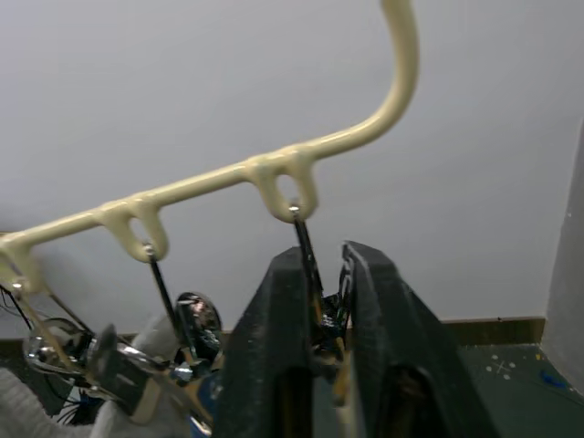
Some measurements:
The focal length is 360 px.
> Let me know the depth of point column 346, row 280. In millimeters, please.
about 100 mm
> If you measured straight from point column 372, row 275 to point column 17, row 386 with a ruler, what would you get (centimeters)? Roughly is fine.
about 18 cm
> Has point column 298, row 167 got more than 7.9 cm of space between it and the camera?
yes
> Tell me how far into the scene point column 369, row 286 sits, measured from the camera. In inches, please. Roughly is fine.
about 3 in
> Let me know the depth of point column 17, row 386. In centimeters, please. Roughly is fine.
about 16 cm
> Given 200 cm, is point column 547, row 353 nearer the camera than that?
yes
